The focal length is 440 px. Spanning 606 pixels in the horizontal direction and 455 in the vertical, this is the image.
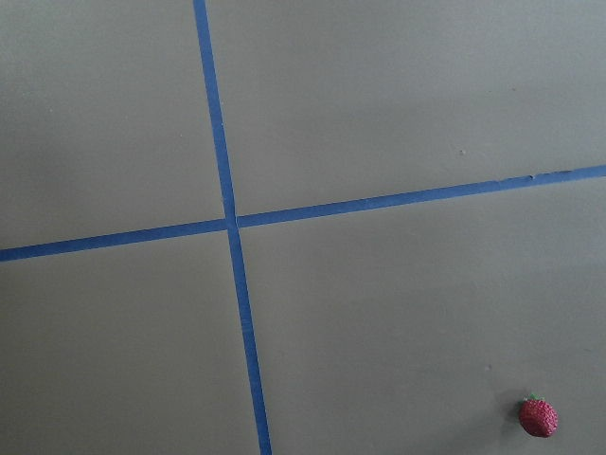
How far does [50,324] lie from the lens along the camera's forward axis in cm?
37.3

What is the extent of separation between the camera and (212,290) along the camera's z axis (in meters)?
0.378

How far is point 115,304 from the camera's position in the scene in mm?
375

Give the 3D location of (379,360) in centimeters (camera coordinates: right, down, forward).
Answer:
(6.6, 11.4, 38.6)

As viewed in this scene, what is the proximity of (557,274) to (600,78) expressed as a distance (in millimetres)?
177

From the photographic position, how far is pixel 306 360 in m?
0.383

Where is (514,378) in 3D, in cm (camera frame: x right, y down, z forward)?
(18.8, 13.2, 39.2)

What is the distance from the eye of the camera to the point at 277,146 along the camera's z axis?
377mm

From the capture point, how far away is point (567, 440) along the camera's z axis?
39.6cm

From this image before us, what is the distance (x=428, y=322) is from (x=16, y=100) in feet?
1.306

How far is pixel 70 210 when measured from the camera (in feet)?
1.217

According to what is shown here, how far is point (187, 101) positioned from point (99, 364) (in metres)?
0.235

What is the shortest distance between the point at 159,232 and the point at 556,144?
354 mm

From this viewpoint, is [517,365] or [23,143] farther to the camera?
[517,365]

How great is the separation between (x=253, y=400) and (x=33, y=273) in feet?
0.707

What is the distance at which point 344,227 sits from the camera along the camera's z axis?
0.381 metres

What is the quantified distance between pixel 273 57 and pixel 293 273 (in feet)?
0.607

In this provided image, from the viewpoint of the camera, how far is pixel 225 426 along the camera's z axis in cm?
38.1

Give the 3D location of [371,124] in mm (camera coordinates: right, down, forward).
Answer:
(59, -91, 380)
